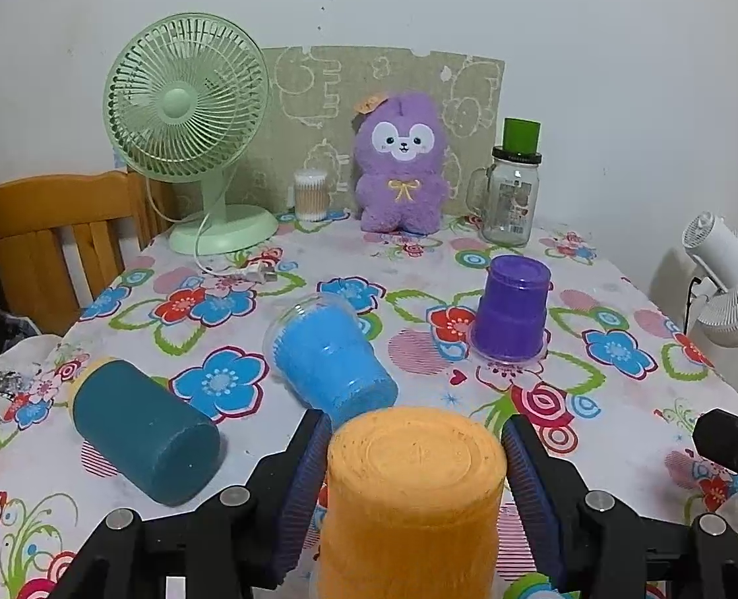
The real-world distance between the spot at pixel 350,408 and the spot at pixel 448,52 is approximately 23 in.
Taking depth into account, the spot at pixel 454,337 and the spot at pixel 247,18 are 23 in apart.
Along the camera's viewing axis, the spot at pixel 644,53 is 21 in out.
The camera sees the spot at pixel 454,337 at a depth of 15 in.
